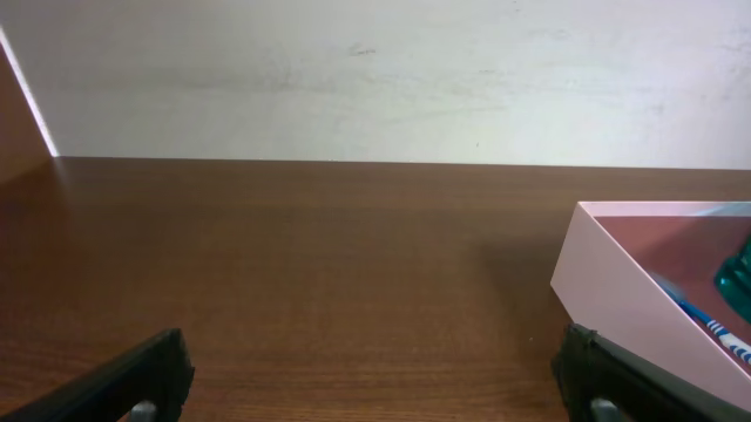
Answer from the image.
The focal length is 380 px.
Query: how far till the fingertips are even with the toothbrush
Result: 15.1 cm
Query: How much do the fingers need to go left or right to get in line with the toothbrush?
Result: 27.9 cm right
